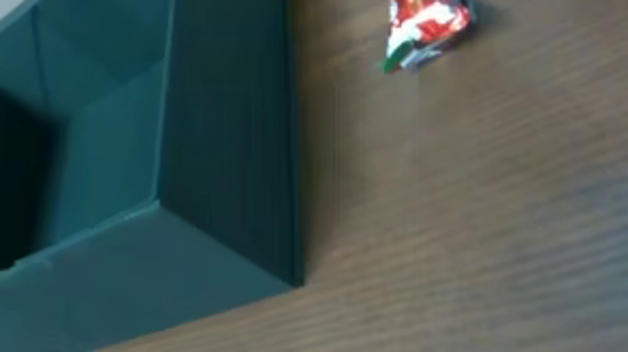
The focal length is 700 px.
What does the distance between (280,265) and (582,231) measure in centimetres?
10.2

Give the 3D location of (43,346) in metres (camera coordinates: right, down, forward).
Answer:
(-0.127, 0.081, 0.309)

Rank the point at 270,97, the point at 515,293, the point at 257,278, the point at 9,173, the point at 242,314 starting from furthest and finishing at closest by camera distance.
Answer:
1. the point at 9,173
2. the point at 270,97
3. the point at 242,314
4. the point at 257,278
5. the point at 515,293

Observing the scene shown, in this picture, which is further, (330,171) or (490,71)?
(330,171)

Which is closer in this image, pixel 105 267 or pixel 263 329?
pixel 105 267

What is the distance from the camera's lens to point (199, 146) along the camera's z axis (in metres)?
0.24

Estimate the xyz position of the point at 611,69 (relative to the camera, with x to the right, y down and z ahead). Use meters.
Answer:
(0.094, -0.034, 0.246)

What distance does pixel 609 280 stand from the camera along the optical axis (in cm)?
21.2

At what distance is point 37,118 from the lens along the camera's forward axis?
17.12 inches

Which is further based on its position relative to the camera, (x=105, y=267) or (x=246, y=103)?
(x=246, y=103)

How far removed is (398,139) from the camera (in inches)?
11.04

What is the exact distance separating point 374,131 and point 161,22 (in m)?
0.16

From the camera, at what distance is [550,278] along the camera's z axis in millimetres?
222

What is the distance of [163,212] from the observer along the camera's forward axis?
0.22 meters

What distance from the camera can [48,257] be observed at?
0.777ft

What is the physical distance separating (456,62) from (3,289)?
0.651 ft

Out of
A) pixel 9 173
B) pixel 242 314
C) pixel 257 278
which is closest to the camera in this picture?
pixel 257 278

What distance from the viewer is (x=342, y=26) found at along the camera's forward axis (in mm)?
333

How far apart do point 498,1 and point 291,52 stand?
100 millimetres

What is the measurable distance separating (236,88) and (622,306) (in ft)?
0.52

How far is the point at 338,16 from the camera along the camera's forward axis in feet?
1.11

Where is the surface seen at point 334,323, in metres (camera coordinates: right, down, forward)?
(0.006, 0.054, 0.255)

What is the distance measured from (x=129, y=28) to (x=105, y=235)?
0.628ft
